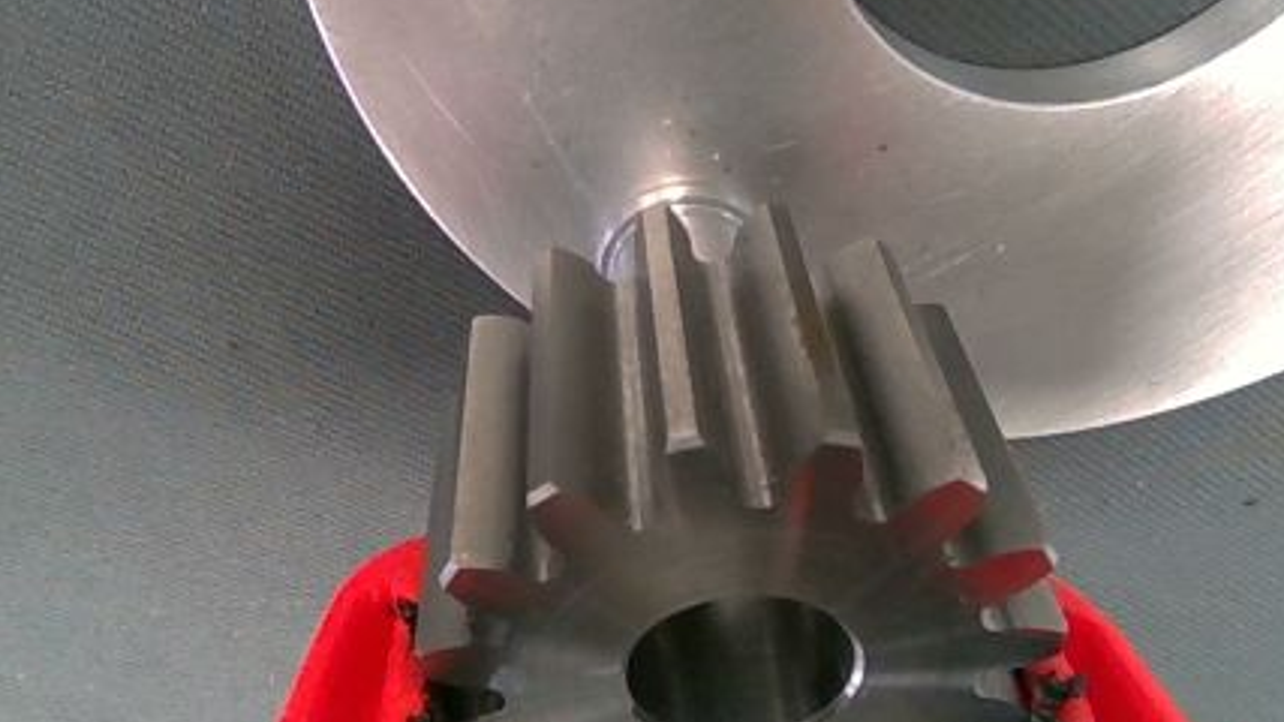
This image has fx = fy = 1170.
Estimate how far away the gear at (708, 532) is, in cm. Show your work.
Real size ≈ 4.0 cm
Opposite edges: (422, 649), (990, 418)
Size in the image = √((990 − 422)² + (649 − 418)²) = 613 px
Depth = focal length × real size ÷ size in the image = 1170 × 4.0 ÷ 613 = 7.6 cm
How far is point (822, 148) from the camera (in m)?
0.11
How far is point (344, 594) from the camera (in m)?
0.08
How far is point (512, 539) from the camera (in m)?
0.07
